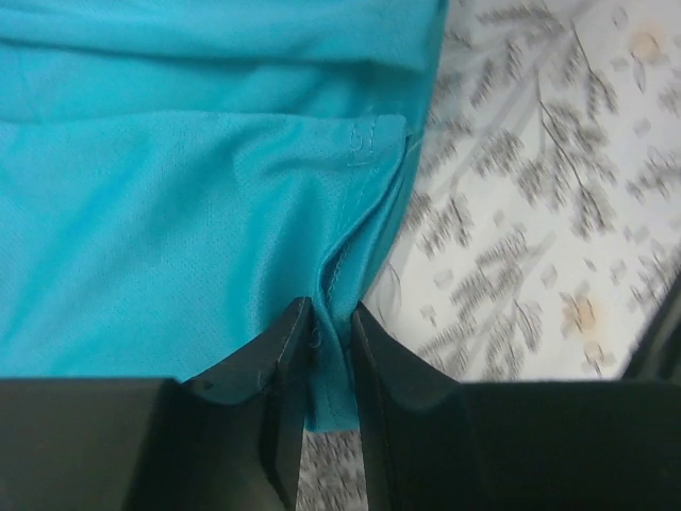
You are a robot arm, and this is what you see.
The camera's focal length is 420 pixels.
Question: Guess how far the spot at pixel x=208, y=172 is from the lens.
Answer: 150mm

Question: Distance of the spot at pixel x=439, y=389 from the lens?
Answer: 72mm

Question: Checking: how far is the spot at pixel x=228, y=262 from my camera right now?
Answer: 153mm

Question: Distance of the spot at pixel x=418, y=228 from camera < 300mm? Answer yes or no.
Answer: yes

